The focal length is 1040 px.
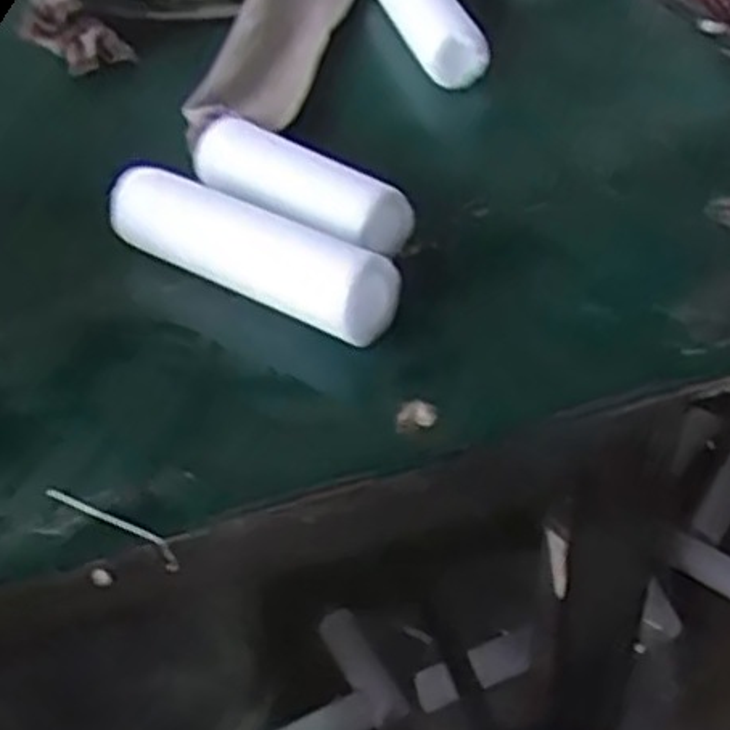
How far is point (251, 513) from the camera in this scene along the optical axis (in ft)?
1.494

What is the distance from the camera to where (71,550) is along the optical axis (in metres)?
0.445

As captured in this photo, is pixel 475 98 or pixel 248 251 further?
pixel 475 98

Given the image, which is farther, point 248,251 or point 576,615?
point 576,615

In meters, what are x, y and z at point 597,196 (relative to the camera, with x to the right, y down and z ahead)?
(0.136, -0.099, 0.604)

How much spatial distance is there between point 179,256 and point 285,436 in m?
0.137

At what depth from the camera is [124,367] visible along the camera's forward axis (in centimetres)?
51.4

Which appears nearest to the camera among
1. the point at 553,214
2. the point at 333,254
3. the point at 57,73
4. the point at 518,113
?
the point at 333,254

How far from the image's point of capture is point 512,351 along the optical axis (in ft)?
1.670

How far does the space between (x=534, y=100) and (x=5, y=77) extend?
409mm

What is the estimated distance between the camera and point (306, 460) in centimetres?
46.5

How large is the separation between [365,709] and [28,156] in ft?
2.256

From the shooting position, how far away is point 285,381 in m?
0.503

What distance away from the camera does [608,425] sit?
499 millimetres

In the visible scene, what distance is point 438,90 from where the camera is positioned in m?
0.713

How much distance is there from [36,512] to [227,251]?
0.165 meters

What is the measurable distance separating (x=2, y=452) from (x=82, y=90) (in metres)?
0.360

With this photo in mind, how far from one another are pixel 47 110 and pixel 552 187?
35.9 centimetres

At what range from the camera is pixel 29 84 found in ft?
2.566

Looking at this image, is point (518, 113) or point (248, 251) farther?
point (518, 113)

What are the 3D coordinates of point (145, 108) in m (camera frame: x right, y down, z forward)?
(-0.146, -0.171, 0.704)

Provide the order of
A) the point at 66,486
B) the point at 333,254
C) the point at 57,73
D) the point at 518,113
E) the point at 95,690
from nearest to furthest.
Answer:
the point at 66,486, the point at 333,254, the point at 518,113, the point at 57,73, the point at 95,690

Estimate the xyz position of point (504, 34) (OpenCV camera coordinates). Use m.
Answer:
(0.102, -0.243, 0.761)
